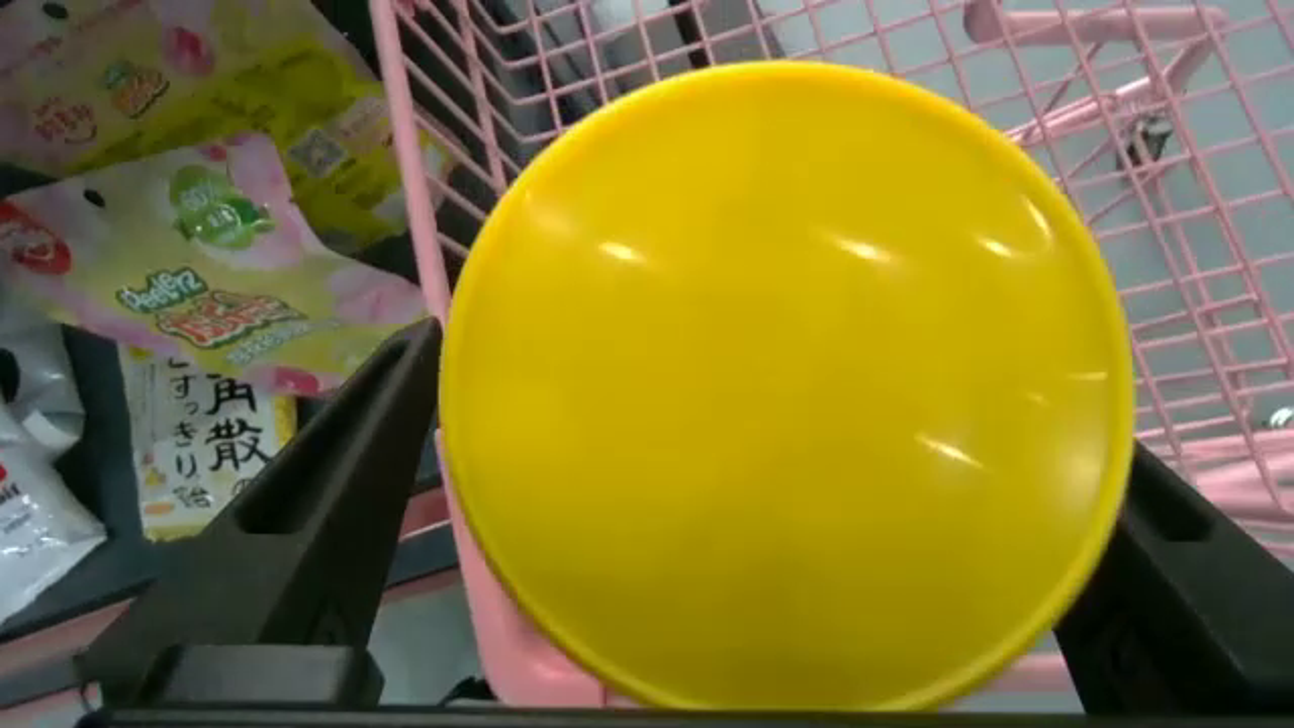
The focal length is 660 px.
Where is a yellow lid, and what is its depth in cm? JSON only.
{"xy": [779, 375], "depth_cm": 6.6}
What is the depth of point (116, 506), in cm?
47.6
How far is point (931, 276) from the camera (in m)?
0.065
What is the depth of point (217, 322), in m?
0.309
